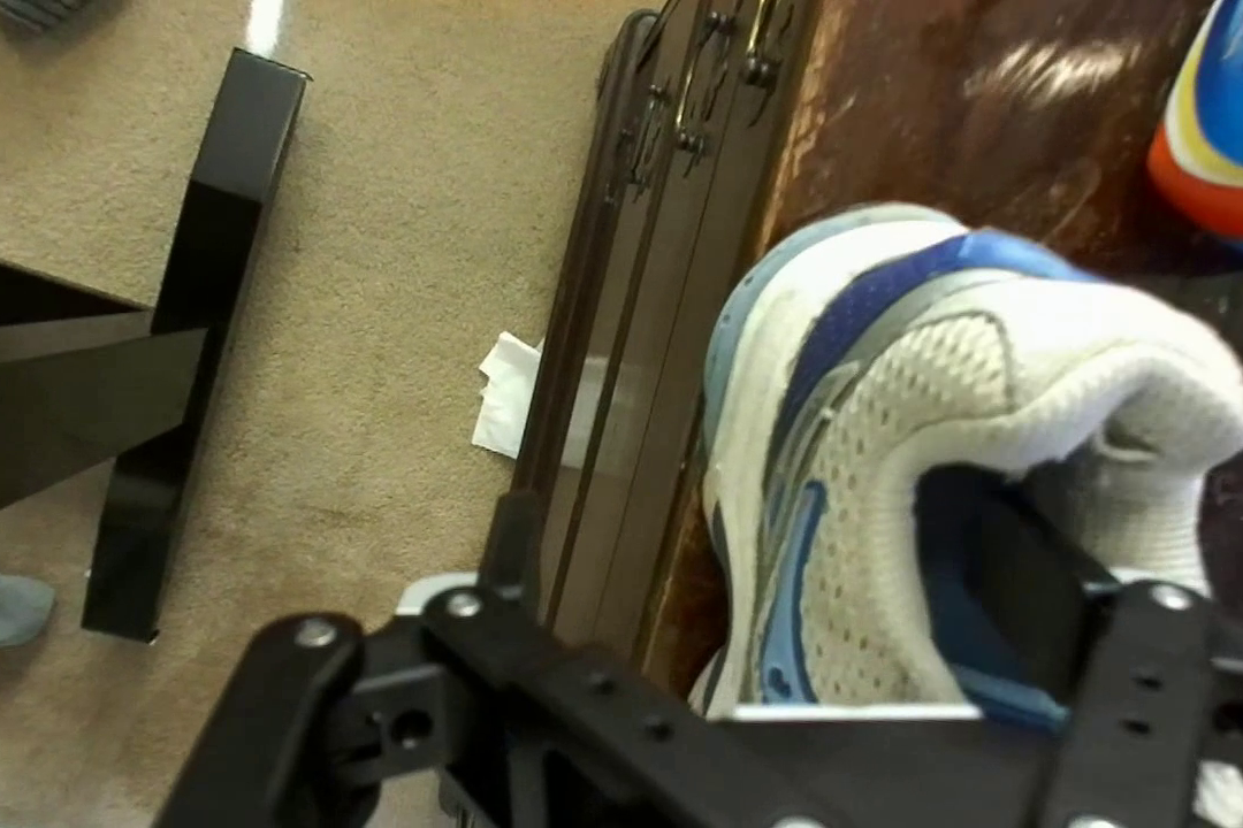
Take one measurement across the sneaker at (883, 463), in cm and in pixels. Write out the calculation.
Real size ≈ 10.0 cm
Edge pixels: (706, 457), (1205, 474)
Size in the image = √((1205 − 706)² + (474 − 457)²) = 499 px
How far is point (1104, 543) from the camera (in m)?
0.15
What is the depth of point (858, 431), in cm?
16.0
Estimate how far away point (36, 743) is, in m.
1.00
